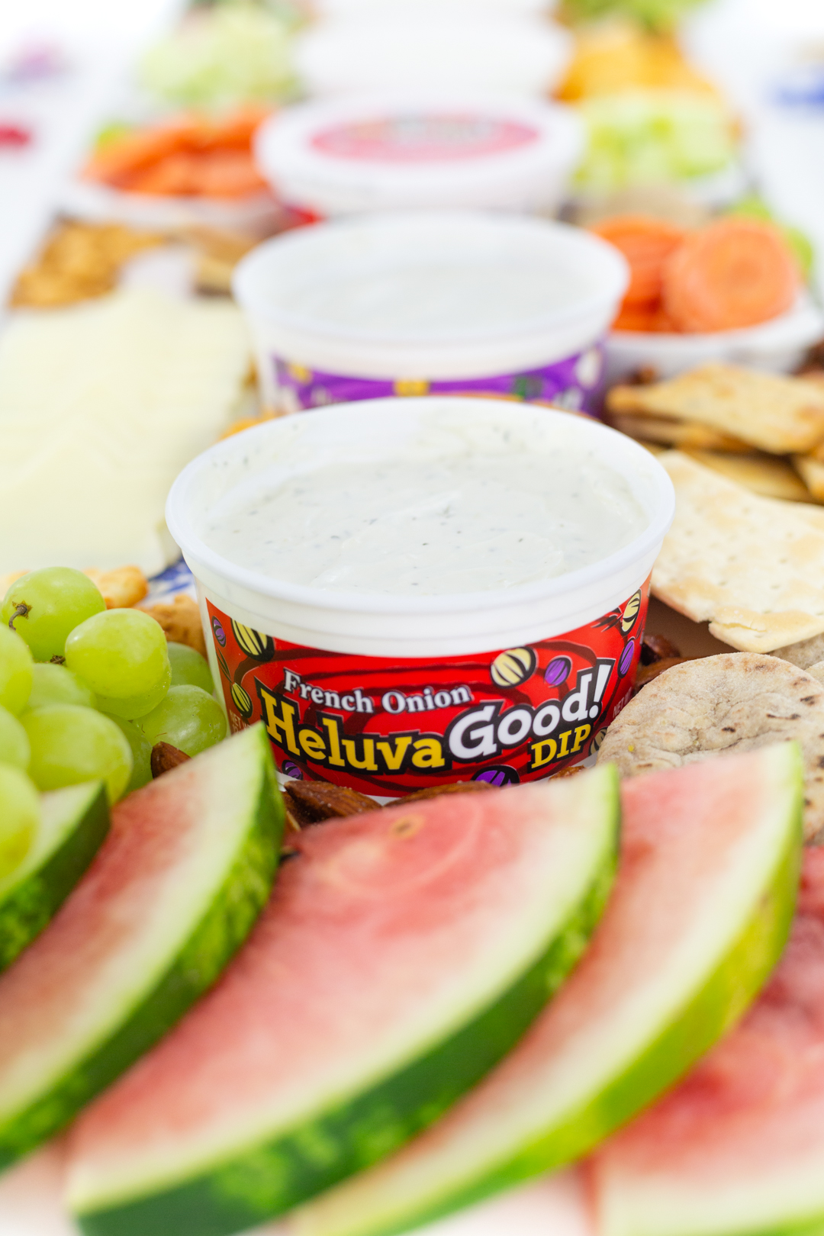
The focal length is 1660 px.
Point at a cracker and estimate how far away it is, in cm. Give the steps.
Position in the image: (674, 432)
Endpoints: (606, 419), (751, 448)
Apparent size = √((751 - 606)² + (448 - 419)²) = 148 px
True size ≈ 4.3 cm
Depth = focal length · true size / apparent size = 1660 · 4.3 / 148 = 48.2 cm
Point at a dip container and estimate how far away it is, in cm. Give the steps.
Position in the image: (419, 647)
Endpoints: (197, 584), (638, 639)
Apparent size = √((638 - 197)² + (639 - 584)²) = 444 px
True size ≈ 10.1 cm
Depth = focal length · true size / apparent size = 1660 · 10.1 / 444 = 37.8 cm
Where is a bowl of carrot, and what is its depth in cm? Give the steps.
Position in the image: (179, 175)
Endpoints: (71, 185), (255, 169)
Apparent size = √((255 - 71)² + (185 - 169)²) = 185 px
True size ≈ 7.5 cm
Depth = focal length · true size / apparent size = 1660 · 7.5 / 185 = 67.3 cm
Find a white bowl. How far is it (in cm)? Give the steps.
Position in the image: (173, 209)
Endpoints: (59, 201), (284, 217)
Apparent size = √((284 - 59)² + (217 - 201)²) = 226 px
True size ≈ 8.9 cm
Depth = focal length · true size / apparent size = 1660 · 8.9 / 226 = 65.4 cm
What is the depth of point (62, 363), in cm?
54.0
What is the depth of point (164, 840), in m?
0.34
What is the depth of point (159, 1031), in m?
0.32
